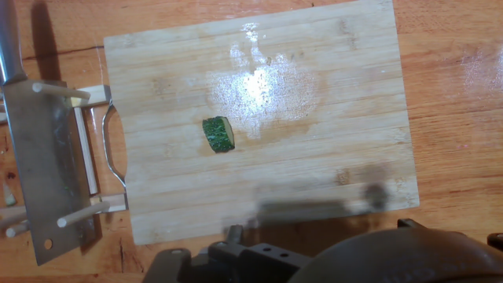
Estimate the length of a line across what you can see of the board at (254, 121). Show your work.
True size ≈ 32.3 cm
Edge pixels: (126, 140), (405, 100)
Apparent size = √((405 - 126)² + (140 - 100)²) = 282 px
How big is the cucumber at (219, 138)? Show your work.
True size ≈ 3.9 cm
Edge pixels: (214, 117), (223, 152)
Apparent size = √((223 - 214)² + (152 - 117)²) = 36 px
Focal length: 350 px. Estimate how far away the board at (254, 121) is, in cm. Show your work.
Distance from the camera = focal length · true size / apparent size = 350 · 32.3 / 282 = 40.1 cm
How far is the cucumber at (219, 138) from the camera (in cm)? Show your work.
Distance from the camera = focal length · true size / apparent size = 350 · 3.9 / 36 = 37.9 cm
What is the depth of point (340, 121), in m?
0.407
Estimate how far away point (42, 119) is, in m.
0.368
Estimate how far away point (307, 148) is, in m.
0.409
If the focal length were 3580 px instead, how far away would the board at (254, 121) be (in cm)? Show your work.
Distance from the camera = focal length · true size / apparent size = 3580 · 32.3 / 282 = 410.0 cm
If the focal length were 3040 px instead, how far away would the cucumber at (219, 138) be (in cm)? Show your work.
Distance from the camera = focal length · true size / apparent size = 3040 · 3.9 / 36 = 329.3 cm
